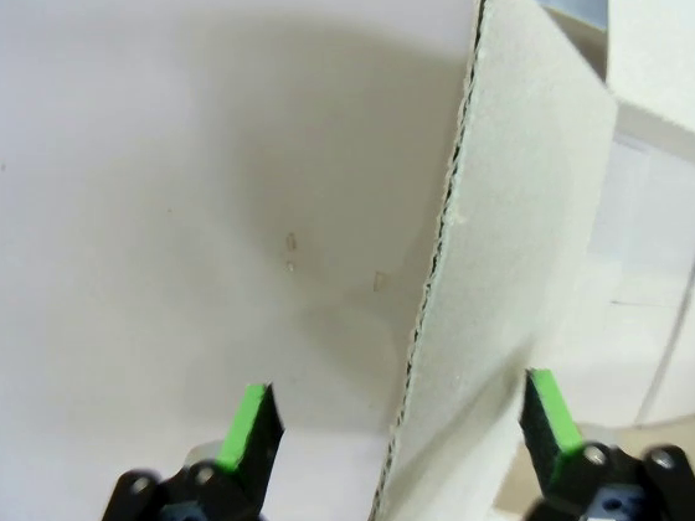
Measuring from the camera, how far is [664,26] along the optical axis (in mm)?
153

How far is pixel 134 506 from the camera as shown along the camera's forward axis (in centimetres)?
7.8

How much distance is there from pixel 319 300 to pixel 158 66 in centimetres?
16.4

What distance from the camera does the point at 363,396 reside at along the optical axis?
0.961ft

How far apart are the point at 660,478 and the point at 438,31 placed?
23.7 cm

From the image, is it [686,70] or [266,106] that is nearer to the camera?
[686,70]

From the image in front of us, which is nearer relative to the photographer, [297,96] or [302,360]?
[297,96]

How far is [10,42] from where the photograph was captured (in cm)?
19.4

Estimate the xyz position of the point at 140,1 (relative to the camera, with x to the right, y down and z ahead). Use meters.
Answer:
(-0.116, -0.142, 0.202)

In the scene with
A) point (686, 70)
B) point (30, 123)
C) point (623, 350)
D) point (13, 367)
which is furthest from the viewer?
point (623, 350)

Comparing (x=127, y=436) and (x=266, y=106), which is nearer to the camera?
(x=266, y=106)

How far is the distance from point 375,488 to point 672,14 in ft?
1.205

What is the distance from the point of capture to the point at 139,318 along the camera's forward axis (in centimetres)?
25.6

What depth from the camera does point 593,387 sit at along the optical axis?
321 mm

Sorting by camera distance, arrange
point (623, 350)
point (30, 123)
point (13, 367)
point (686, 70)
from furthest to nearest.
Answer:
point (623, 350), point (13, 367), point (30, 123), point (686, 70)

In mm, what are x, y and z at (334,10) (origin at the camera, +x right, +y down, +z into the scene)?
(-8, -136, 219)

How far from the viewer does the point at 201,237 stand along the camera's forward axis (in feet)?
0.812

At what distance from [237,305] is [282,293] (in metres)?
0.028

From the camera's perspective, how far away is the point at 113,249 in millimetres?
242

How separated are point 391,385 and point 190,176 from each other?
0.601 ft

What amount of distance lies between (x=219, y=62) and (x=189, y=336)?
0.531ft

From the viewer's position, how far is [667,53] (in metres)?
0.155

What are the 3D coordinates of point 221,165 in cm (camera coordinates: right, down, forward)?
(-6.9, -5.2, 23.7)
